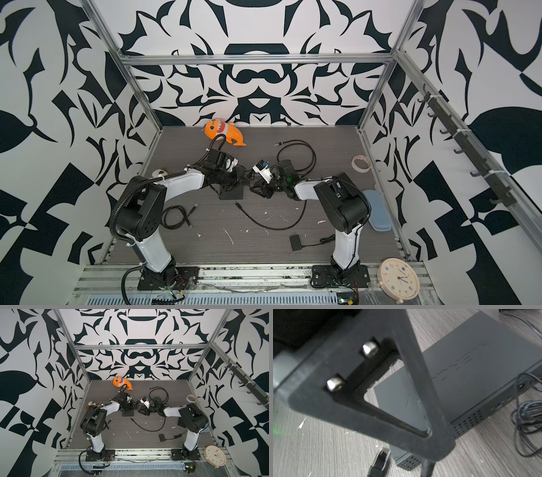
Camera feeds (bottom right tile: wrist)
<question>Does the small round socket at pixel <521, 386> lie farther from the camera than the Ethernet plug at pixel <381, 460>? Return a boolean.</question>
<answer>false</answer>
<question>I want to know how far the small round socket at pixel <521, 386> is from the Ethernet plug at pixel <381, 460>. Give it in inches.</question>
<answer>Best guess: 5.9 in.</answer>
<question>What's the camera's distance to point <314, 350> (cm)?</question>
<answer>I'd estimate 7.7 cm.</answer>
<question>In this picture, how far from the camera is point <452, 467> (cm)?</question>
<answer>Maybe 14.9 cm.</answer>
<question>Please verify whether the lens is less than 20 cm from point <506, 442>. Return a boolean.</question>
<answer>true</answer>
